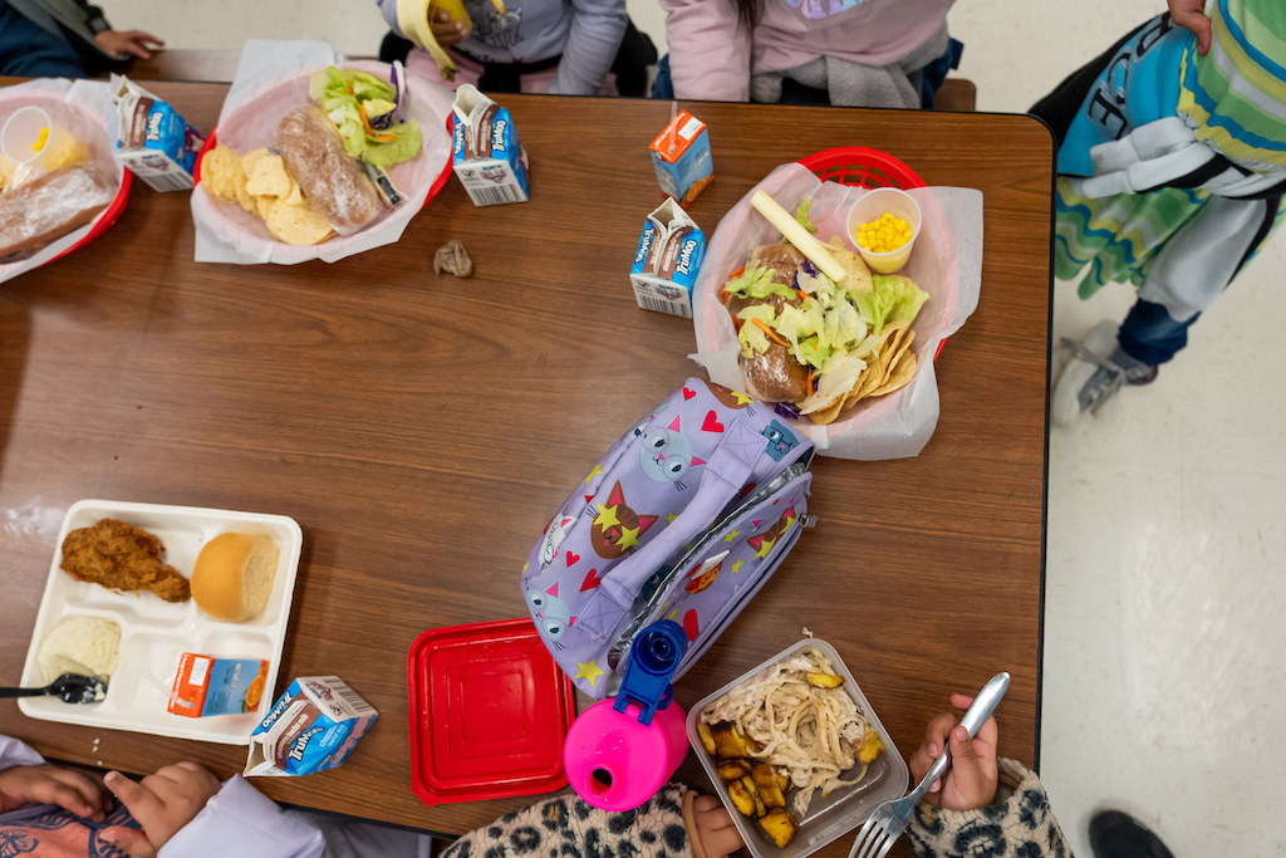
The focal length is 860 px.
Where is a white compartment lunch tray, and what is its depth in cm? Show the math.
Location: (165, 624)
Endpoints: (32, 716), (299, 529)
Apparent size = sqrt((299 - 32)^2 + (716 - 529)^2) = 326 px
Real size: about 29.7 cm
Distance from the camera = focal length * real size / apparent size = 860 * 29.7 / 326 = 78.3 cm
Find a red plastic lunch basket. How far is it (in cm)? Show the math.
Location: (865, 173)
Endpoints: (838, 148), (946, 343)
Apparent size = sqrt((946 - 838)^2 + (343 - 148)^2) = 223 px
Real size: about 20.4 cm
Distance from the camera = focal length * real size / apparent size = 860 * 20.4 / 223 = 78.7 cm
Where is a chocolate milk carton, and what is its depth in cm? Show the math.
Location: (309, 729)
Endpoints: (243, 773), (361, 697)
Apparent size = sqrt((361 - 243)^2 + (773 - 697)^2) = 140 px
Real size: about 11.3 cm
Distance from the camera = focal length * real size / apparent size = 860 * 11.3 / 140 = 69.4 cm
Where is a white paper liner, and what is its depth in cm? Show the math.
Location: (926, 266)
Endpoints: (715, 235), (950, 349)
Apparent size = sqrt((950 - 715)^2 + (349 - 235)^2) = 261 px
Real size: about 21.8 cm
Distance from the camera = focal length * real size / apparent size = 860 * 21.8 / 261 = 71.8 cm
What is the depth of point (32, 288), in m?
0.888
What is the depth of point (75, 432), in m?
0.846
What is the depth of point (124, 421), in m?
0.843
